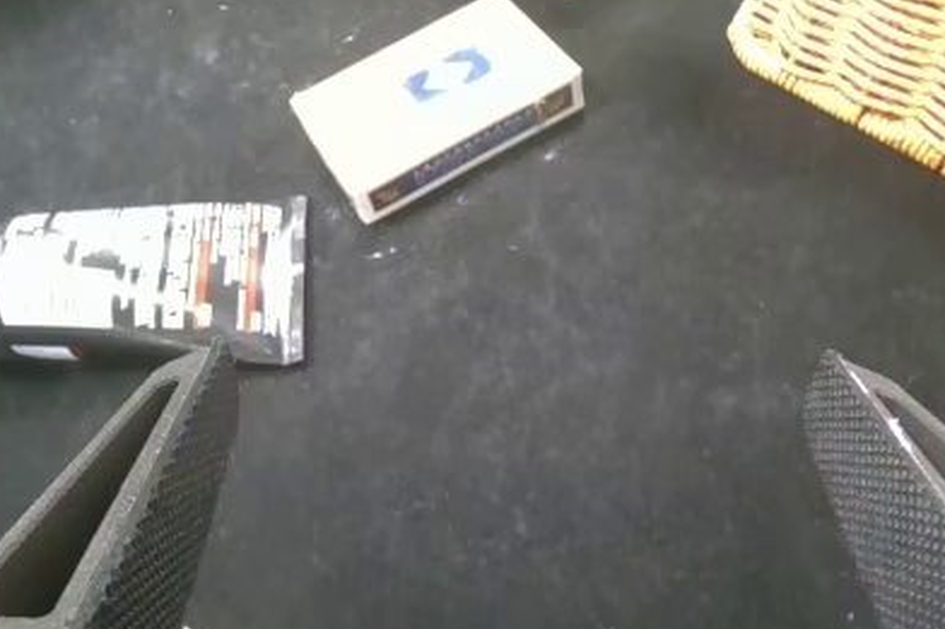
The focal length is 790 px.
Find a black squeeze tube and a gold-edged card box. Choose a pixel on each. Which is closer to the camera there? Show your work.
Black squeeze tube: at (107, 285), depth ≈ 26.1 cm
Gold-edged card box: at (435, 104), depth ≈ 28.9 cm
Comparison: 26.1 < 28.9
Answer: black squeeze tube
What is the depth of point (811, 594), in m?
0.205
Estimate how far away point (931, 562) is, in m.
0.092
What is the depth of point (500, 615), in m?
0.218
